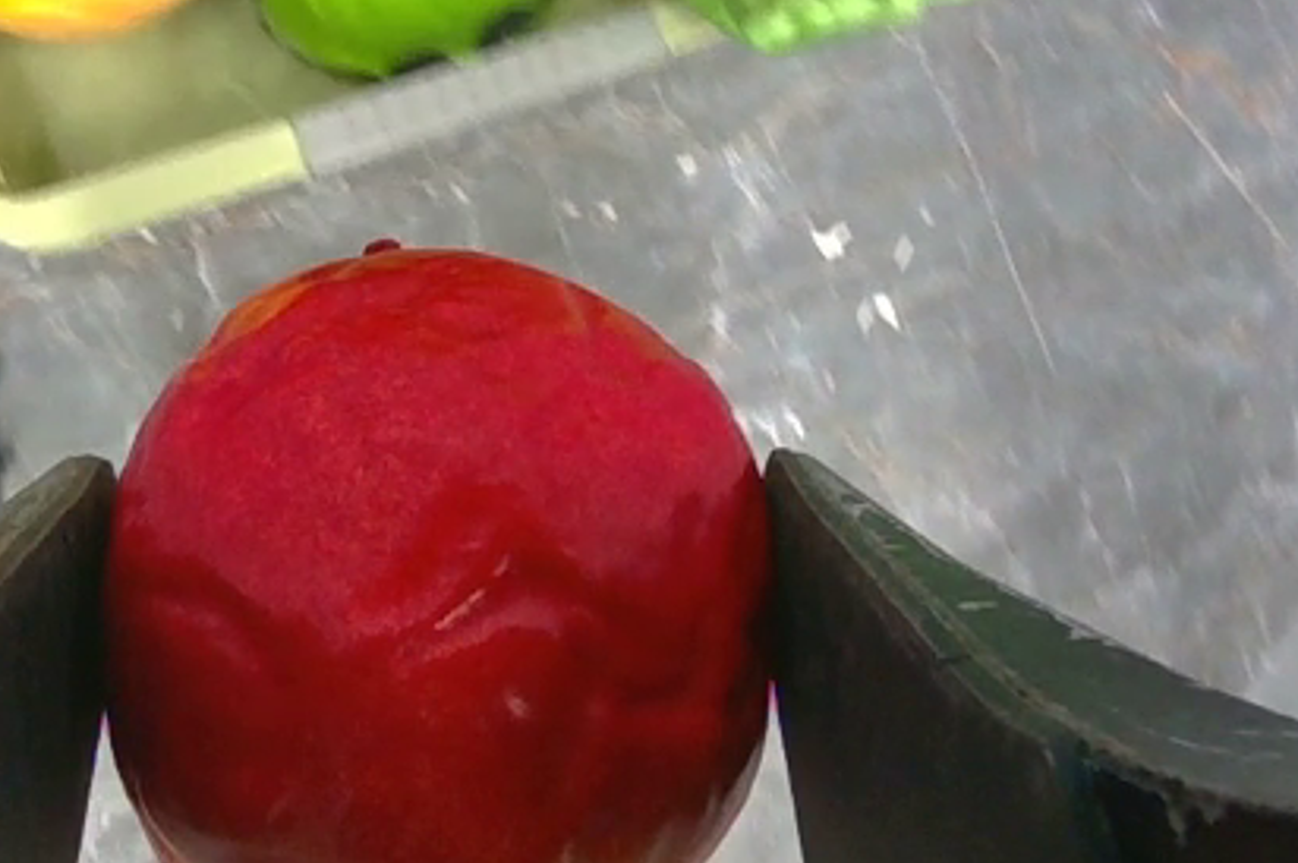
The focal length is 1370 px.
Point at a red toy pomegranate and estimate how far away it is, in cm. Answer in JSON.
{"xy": [442, 562], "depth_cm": 11.0}
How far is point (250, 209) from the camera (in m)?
0.342
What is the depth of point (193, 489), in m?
0.118
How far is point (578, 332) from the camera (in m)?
0.126
